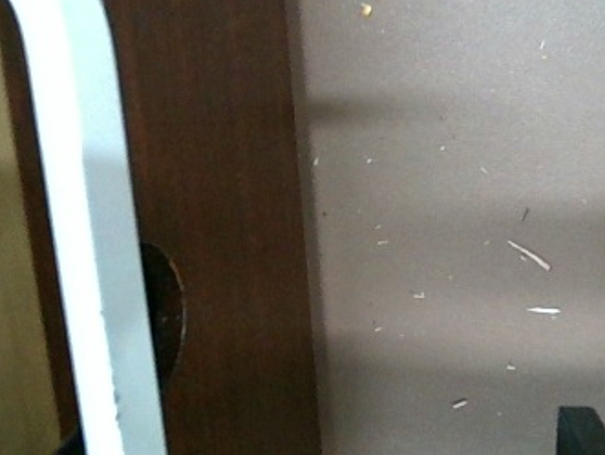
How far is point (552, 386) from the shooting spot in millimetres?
253

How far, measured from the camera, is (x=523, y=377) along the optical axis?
0.841 ft

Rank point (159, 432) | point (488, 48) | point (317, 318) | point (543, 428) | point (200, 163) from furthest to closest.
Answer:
point (317, 318)
point (543, 428)
point (488, 48)
point (200, 163)
point (159, 432)

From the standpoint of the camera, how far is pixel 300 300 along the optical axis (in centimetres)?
26.2

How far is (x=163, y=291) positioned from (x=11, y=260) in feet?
0.14

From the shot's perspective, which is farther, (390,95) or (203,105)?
(390,95)

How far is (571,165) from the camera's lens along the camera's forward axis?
0.23 metres

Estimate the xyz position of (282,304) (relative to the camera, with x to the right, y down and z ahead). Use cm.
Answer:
(-0.6, 2.6, 24.6)

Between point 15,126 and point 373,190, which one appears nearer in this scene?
point 15,126

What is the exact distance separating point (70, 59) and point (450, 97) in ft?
0.52

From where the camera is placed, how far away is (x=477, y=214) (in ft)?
0.82

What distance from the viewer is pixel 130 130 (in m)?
0.17

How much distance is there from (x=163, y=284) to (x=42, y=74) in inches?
2.98

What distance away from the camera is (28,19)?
11.3 cm

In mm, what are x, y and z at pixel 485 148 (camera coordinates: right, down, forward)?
(64, -27, 243)

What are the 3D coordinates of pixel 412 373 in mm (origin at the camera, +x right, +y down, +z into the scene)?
(42, 56, 273)

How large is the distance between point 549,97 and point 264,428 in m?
0.14

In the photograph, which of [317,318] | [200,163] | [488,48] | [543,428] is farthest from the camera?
[317,318]

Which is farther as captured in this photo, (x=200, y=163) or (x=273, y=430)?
(x=273, y=430)

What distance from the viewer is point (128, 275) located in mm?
126

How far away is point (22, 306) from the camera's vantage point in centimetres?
14.7

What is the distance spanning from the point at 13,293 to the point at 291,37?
152 mm

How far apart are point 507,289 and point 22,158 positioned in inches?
6.71
